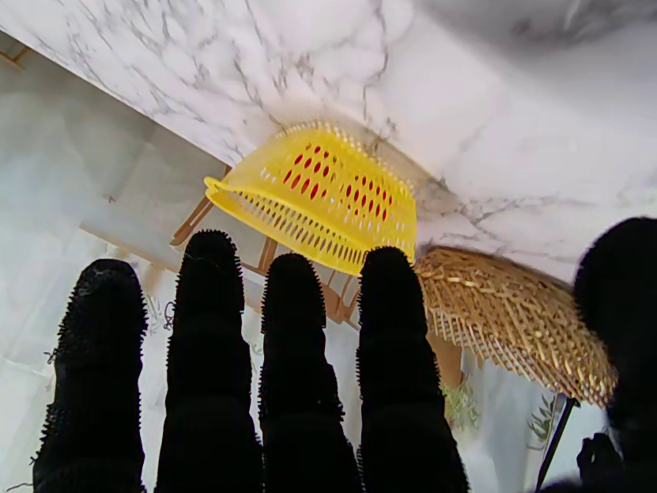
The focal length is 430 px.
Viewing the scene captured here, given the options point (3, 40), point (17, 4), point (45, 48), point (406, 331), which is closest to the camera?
point (406, 331)

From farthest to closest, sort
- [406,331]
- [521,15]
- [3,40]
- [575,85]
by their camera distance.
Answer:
[3,40] → [575,85] → [521,15] → [406,331]

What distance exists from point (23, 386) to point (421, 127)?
657 mm

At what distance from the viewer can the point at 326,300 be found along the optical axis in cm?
91.7

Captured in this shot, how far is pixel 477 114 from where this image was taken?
8.74 inches

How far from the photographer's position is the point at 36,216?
61.0 centimetres

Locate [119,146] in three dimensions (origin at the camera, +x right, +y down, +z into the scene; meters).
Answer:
(-0.342, -0.163, 0.683)

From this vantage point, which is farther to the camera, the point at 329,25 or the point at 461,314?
the point at 461,314

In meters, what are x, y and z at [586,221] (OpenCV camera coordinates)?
(0.161, -0.016, 0.281)

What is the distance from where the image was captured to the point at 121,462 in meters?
0.089

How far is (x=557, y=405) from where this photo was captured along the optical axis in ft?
4.953

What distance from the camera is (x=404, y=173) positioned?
0.331 meters

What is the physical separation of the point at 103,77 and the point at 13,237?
327mm

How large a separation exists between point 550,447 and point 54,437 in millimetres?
1676

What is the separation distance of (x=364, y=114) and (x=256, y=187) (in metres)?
0.082

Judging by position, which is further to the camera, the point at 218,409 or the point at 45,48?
the point at 45,48

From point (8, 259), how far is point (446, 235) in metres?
0.595

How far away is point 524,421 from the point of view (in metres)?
1.396

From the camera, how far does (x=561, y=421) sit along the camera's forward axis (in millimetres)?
1464

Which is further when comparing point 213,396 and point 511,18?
point 511,18

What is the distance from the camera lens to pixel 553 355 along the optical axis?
15.35 inches

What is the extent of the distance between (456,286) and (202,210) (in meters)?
0.500

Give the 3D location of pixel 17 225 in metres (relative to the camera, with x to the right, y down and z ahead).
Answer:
(-0.451, -0.030, 0.596)
